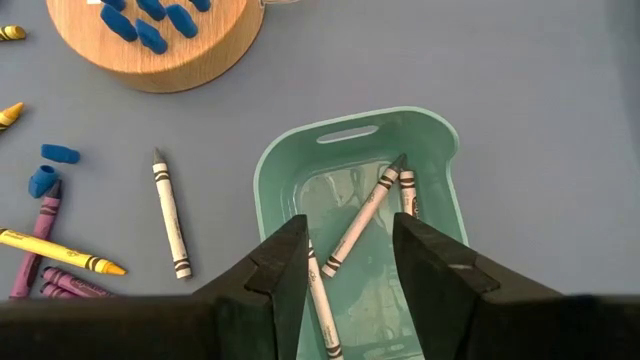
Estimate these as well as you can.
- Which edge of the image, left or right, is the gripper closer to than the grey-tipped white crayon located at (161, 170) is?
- Right
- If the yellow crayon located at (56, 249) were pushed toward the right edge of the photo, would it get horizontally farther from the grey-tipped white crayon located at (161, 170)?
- No
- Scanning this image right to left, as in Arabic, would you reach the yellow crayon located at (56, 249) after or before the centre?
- After
